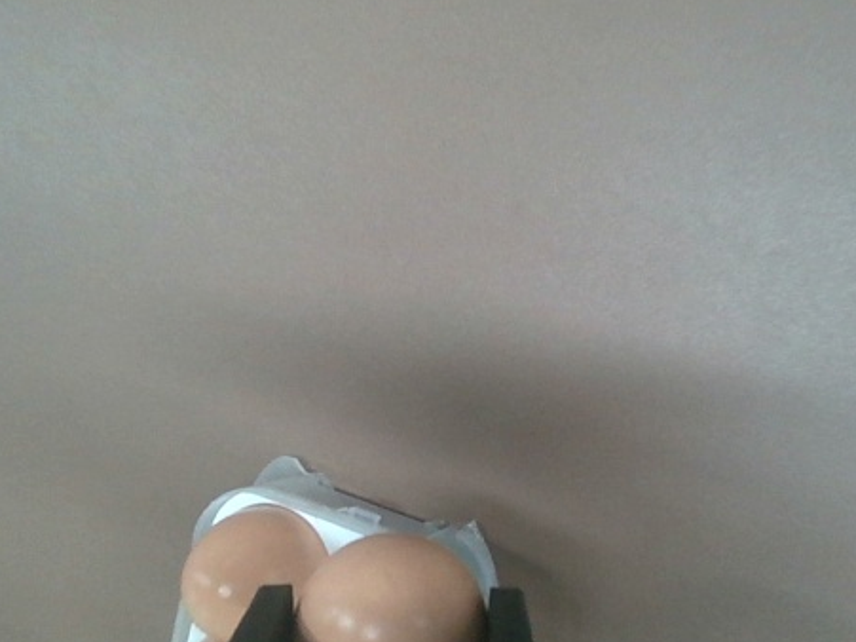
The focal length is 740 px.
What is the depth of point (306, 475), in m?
0.272
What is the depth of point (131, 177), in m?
0.290
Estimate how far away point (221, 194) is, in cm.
27.9
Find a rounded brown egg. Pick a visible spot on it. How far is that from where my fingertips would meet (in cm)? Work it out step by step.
Where the fingertips would meet: at (394, 635), depth ~ 16.4 cm
Rounded brown egg: at (262, 544), depth ~ 22.6 cm
Ahead = object depth - fingertip depth = 22.6 - 16.4 = 6.2 cm
Right of the fingertips ~ -4.5 cm
Down from the fingertips ~ -0.5 cm
Total distance = sqrt(ahead**2 + right**2 + down**2) = sqrt(6.2**2 + (-4.5)**2 + (-0.5)**2) = 7.7 cm
